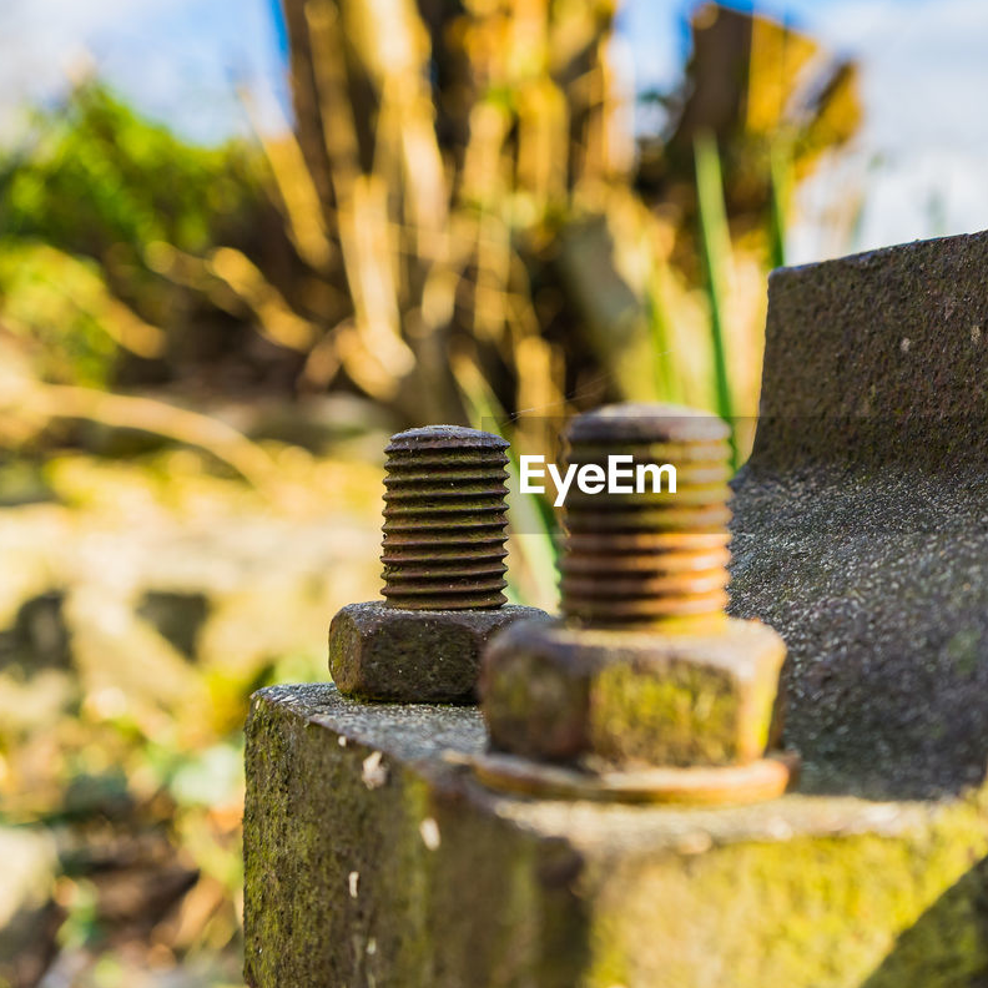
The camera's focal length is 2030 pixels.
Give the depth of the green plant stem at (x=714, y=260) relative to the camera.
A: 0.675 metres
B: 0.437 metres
A
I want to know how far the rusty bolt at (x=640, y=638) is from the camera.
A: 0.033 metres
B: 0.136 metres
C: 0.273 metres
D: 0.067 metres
C
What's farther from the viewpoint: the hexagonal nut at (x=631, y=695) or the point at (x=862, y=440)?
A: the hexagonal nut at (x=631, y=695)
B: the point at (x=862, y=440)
B
